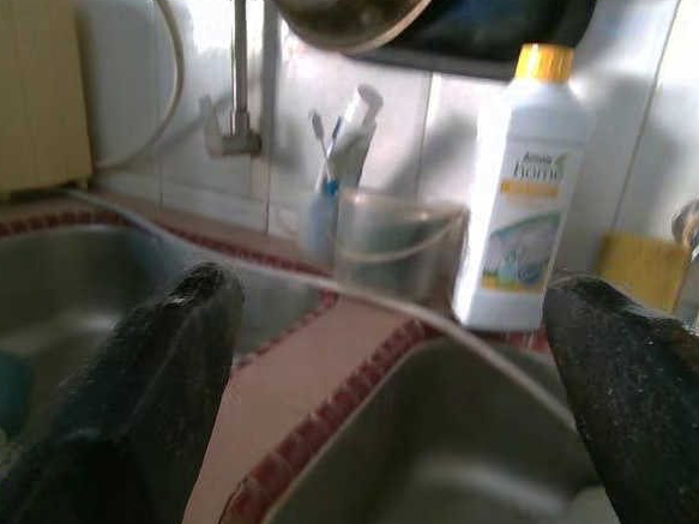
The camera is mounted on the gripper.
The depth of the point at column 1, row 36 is 0.566 metres.
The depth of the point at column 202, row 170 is 0.641 metres.
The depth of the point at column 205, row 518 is 0.216 metres.
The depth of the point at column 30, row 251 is 0.577 metres.
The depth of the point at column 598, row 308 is 0.081 metres.
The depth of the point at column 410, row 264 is 0.415 metres.
